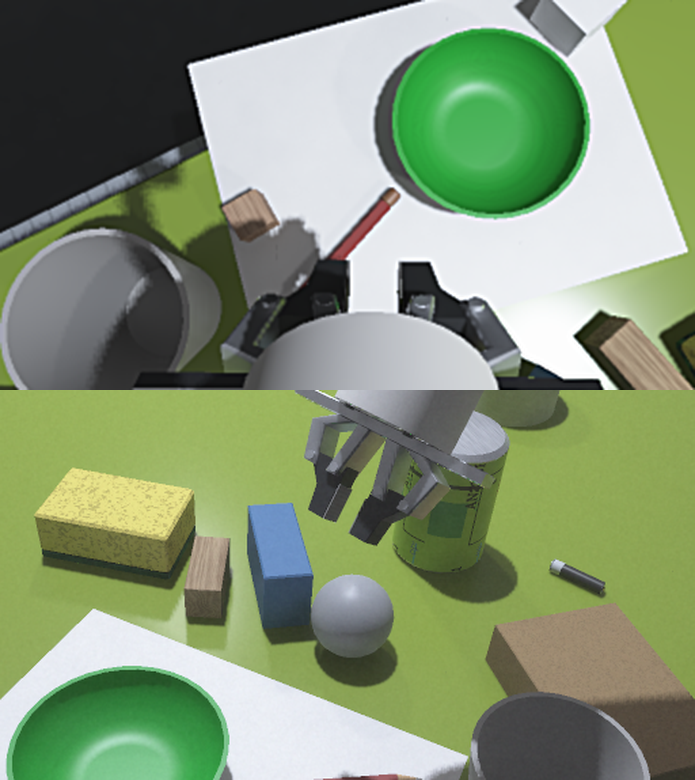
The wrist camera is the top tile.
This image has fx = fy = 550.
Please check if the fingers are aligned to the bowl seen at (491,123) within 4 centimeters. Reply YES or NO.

NO

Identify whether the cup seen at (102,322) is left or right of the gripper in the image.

left

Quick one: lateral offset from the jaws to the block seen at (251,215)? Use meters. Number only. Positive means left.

0.077

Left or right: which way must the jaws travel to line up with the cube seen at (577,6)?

right

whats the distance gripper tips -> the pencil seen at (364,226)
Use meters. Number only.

0.170

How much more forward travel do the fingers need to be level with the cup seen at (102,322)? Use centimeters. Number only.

10.4

